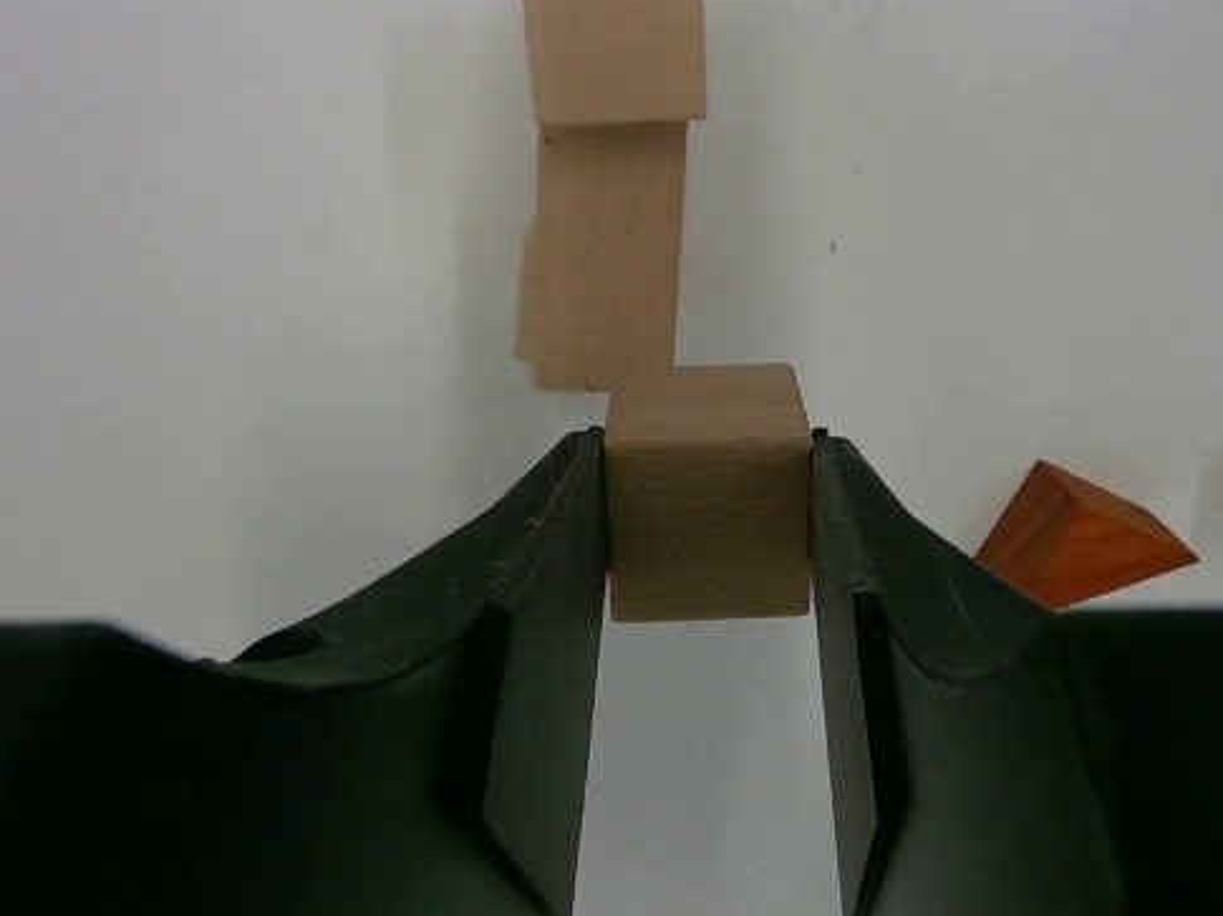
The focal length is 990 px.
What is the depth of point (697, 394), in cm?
15.2
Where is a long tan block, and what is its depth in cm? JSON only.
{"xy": [598, 321], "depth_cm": 20.8}
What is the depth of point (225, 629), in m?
0.268
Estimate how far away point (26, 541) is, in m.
0.253
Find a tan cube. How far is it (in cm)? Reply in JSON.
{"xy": [709, 442], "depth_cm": 13.7}
